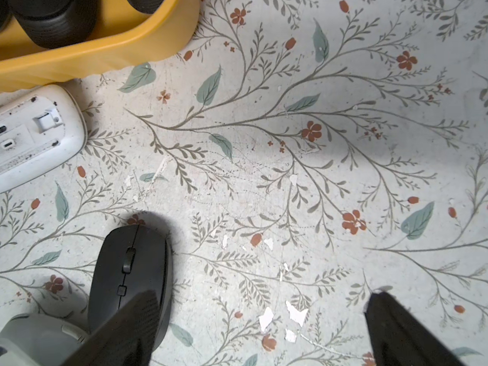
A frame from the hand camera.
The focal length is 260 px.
[request] How far is it, along the gripper's heading, from the fingertips to the white mouse at pixel (15, 143) (mm)?
[reply] 119
[request] Quick one: lateral offset from the jaws to the white mouse at pixel (15, 143) (mm)? Use signs: + is right.
[reply] -194
[request] Along the gripper's forward direction, how far do the fingertips have left to the black mouse at pixel (133, 269) (mm)?
[reply] 77
[request] How big is the sideways gap from the hand to the black mouse at pixel (133, 269), and which way (mm)? Count right as positive.
[reply] -101
[request] Up-down offset from the TCP line to the white mouse at pixel (15, 143), per the wrist camera (mm)? Count up as positive.
[reply] 7
